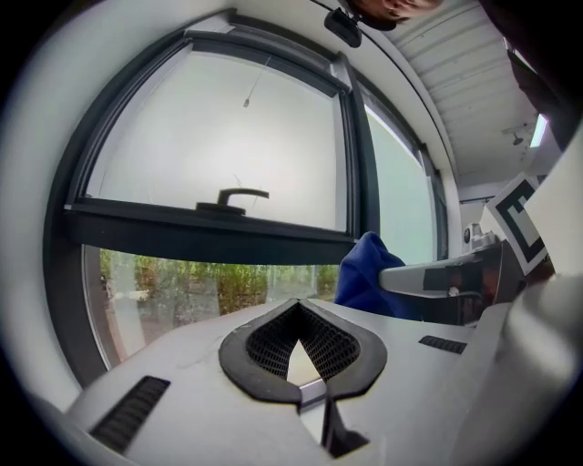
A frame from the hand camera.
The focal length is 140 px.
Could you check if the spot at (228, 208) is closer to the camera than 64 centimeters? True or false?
true
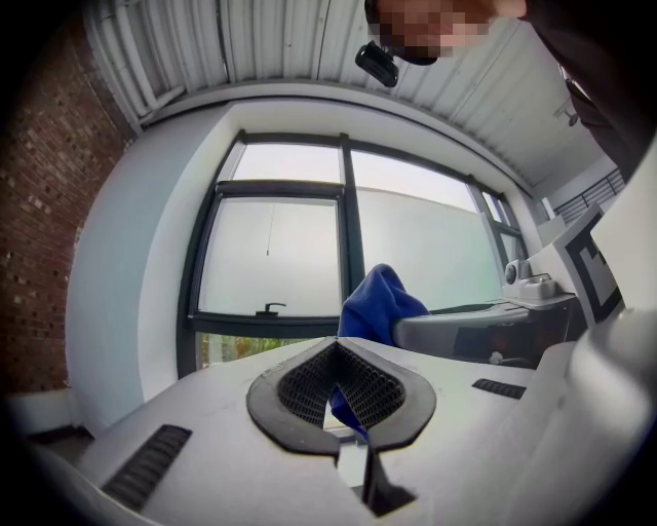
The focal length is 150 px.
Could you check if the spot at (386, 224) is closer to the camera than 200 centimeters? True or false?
true
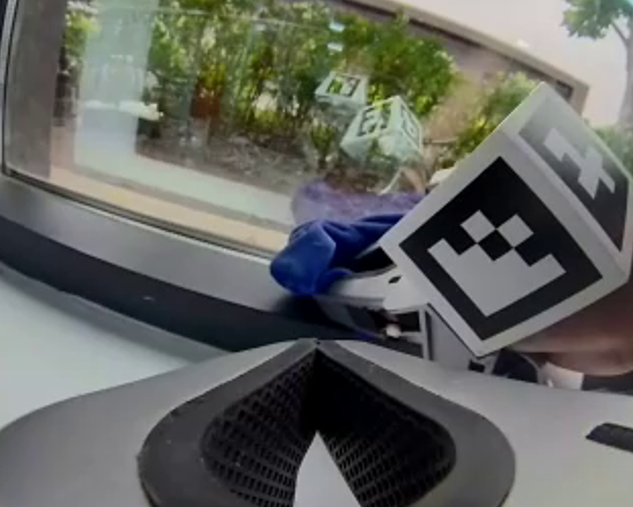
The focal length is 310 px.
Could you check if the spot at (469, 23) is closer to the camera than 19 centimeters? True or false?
false
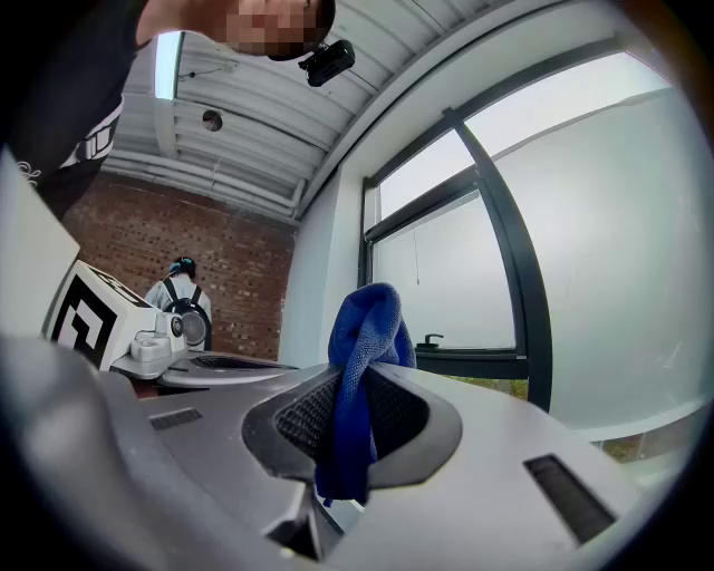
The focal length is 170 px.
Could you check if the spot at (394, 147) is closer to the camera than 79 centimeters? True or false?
false
